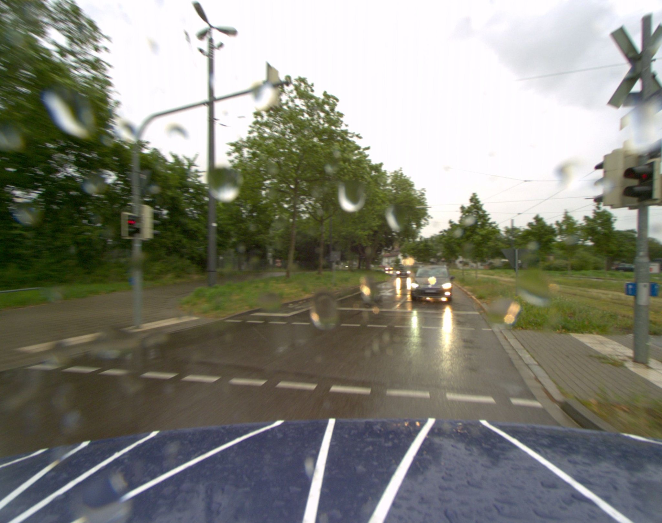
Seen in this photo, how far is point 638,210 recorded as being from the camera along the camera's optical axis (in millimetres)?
4469

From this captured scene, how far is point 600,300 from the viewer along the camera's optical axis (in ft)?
43.9

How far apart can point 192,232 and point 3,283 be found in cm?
1120

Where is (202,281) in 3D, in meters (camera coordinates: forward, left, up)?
(20.74, 9.02, -1.40)

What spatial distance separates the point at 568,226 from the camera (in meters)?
27.0

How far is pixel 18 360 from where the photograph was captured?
17.5ft

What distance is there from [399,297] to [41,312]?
47.8 feet

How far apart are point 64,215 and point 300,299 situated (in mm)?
16450

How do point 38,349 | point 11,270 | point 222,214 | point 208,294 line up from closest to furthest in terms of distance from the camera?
1. point 38,349
2. point 208,294
3. point 11,270
4. point 222,214

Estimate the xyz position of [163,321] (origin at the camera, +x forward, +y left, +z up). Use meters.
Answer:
(8.80, 5.03, -1.82)

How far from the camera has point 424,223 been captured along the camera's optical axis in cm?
4314

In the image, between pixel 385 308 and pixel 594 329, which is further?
pixel 385 308

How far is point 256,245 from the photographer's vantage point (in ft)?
107

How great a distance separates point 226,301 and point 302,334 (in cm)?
489

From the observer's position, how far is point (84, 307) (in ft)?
34.1

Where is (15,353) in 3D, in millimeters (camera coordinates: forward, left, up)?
(5721, 6162, -1792)

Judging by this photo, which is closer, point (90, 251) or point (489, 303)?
point (489, 303)

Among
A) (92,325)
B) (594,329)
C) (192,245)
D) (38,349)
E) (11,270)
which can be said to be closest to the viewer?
(38,349)

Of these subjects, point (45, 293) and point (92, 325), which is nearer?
point (92, 325)

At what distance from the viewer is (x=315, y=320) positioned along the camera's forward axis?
937 cm

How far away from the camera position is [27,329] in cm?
743

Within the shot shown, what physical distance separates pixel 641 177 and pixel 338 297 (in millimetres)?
15918

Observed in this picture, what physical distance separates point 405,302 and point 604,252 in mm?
19701
